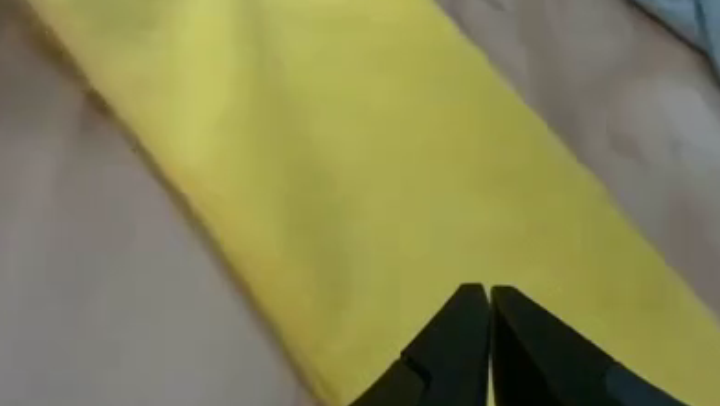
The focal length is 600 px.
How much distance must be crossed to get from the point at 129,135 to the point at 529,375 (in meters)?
0.154

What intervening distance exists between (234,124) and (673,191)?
0.671 ft

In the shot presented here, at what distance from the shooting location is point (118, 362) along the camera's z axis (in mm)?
155

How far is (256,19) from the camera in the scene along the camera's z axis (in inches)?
9.06

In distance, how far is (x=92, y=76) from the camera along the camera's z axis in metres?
0.196

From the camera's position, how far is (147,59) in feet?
0.678

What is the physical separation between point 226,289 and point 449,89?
12.8 centimetres

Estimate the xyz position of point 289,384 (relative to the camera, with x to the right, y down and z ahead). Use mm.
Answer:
(-19, 50, 165)

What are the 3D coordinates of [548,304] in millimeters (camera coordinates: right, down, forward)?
(68, 37, 208)

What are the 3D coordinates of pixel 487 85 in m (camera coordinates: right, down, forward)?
(0.057, -0.052, 0.258)

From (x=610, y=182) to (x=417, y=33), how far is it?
10.9 centimetres

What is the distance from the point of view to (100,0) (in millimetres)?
212

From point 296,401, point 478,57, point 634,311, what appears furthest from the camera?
point 478,57

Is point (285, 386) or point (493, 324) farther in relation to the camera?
point (285, 386)

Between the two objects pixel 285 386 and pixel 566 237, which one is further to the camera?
pixel 566 237

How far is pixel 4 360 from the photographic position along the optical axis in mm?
148

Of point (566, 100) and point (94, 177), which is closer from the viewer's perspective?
point (94, 177)

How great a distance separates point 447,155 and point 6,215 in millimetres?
142

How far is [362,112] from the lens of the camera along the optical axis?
0.743 ft

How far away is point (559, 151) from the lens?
0.253m

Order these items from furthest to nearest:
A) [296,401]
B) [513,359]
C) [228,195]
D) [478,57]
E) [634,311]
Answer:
[478,57] > [634,311] > [228,195] > [296,401] > [513,359]

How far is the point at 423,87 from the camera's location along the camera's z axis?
24.4cm

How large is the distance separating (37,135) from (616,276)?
0.670 feet
